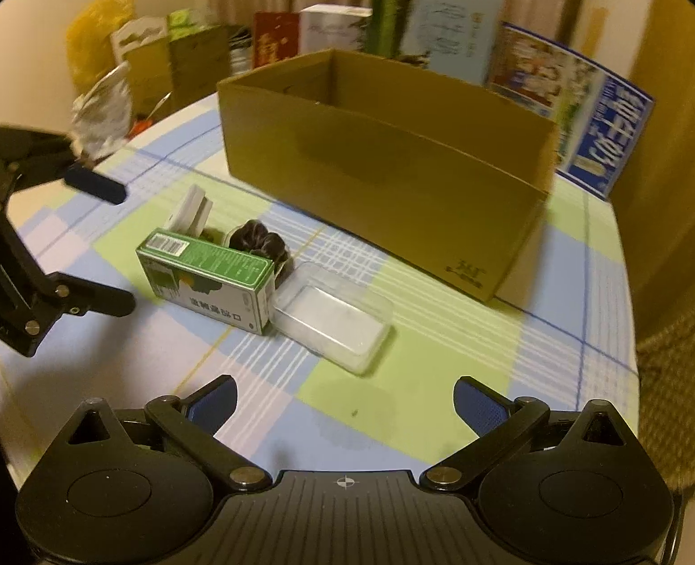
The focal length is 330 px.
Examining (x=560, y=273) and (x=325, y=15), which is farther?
(x=325, y=15)

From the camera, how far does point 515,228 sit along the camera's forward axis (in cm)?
22.6

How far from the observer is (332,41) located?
0.48 metres

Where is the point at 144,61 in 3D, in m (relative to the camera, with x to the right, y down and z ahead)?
(-0.736, -0.824, 0.863)

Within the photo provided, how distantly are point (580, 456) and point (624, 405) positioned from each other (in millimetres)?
296

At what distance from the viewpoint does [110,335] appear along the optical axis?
23.8 cm

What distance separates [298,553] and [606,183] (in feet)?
2.13

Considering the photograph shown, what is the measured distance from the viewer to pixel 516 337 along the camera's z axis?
27.5cm

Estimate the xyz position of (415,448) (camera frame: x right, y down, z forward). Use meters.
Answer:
(0.047, 0.114, 0.208)

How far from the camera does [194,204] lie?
275 mm

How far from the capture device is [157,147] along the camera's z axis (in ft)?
1.45

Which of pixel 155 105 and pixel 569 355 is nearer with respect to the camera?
pixel 569 355

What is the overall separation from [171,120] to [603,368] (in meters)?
0.74

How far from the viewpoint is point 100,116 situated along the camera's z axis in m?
0.85

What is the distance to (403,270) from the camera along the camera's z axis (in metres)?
0.32

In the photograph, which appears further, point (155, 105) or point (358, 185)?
point (155, 105)

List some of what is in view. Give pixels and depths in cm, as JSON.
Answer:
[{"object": "checked tabletop", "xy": [436, 392], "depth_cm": 23.8}, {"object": "open cardboard box", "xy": [390, 167], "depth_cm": 25.5}]

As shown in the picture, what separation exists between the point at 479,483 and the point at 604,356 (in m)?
0.32
